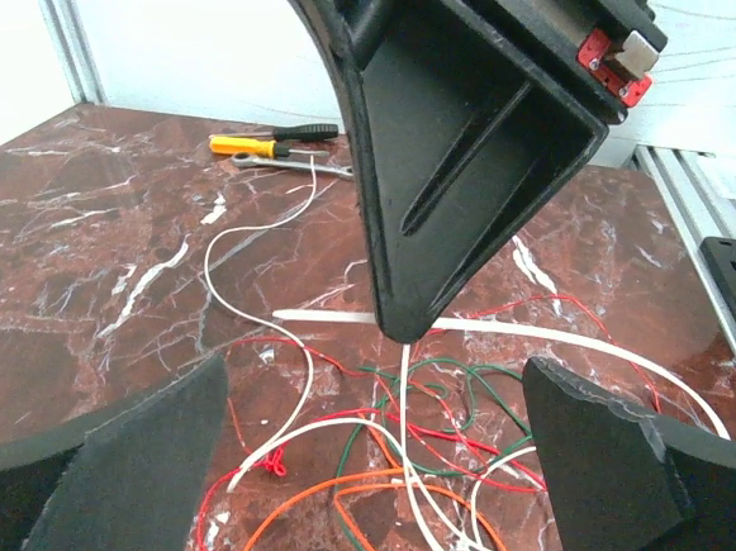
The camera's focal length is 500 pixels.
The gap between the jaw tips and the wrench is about forty-two centimetres.
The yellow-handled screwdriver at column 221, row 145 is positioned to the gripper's left.
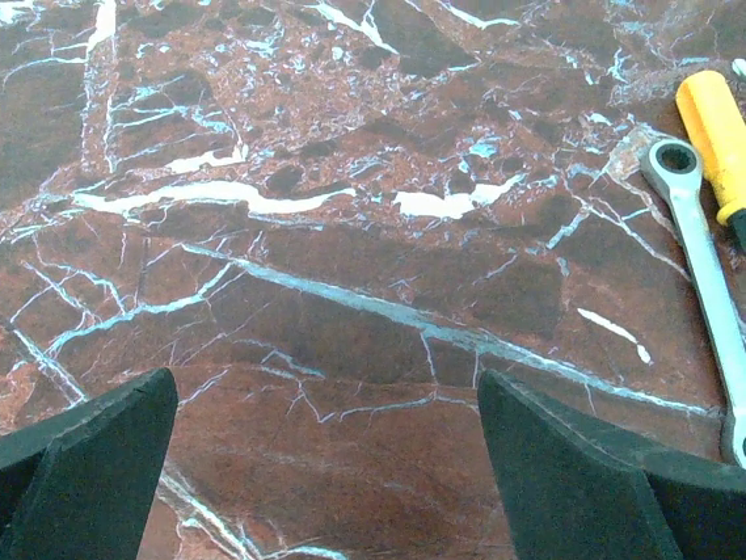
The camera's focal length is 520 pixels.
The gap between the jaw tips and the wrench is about nineteen centimetres.
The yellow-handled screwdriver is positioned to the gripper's right.
